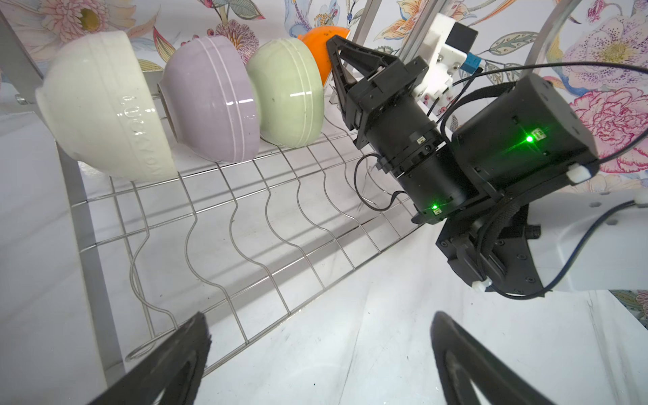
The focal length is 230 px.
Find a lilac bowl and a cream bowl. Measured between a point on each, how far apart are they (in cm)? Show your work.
Lilac bowl: pixel (210, 101), depth: about 18.7 cm
Cream bowl: pixel (105, 105), depth: about 15.0 cm
Offset across the image: about 5.5 cm
Depth offset = 18.7 - 15.0 = 3.7 cm
Total distance = sqrt(offset across the image^2 + depth offset^2) = sqrt(5.5^2 + 3.7^2) = 6.6 cm
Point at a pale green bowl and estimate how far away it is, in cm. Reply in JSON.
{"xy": [284, 95], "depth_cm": 22.6}
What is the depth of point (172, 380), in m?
0.074
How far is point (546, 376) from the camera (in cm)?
28.3
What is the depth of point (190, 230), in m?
0.239
